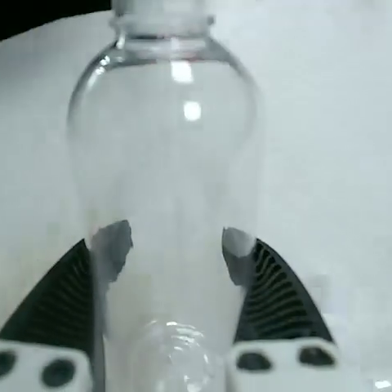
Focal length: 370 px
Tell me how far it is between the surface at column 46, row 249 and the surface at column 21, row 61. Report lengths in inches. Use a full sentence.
The surface at column 46, row 249 and the surface at column 21, row 61 sit about 7.4 inches from each other.
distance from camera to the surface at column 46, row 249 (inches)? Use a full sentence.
In this image, the depth of the surface at column 46, row 249 is roughly 8.3 inches.
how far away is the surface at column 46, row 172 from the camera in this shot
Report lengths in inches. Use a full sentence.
The surface at column 46, row 172 is at a depth of 9.5 inches.
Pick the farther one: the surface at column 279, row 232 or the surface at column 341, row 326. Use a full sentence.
Between the surface at column 279, row 232 and the surface at column 341, row 326, the more distant from the lens is the surface at column 279, row 232.
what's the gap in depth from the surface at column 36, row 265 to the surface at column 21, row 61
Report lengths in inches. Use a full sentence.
Along the optical axis, the surface at column 21, row 61 is offset behind the surface at column 36, row 265 by 4.1 inches.
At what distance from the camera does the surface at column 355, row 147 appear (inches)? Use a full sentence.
The estimated depth of the surface at column 355, row 147 from the camera is 8.9 inches.
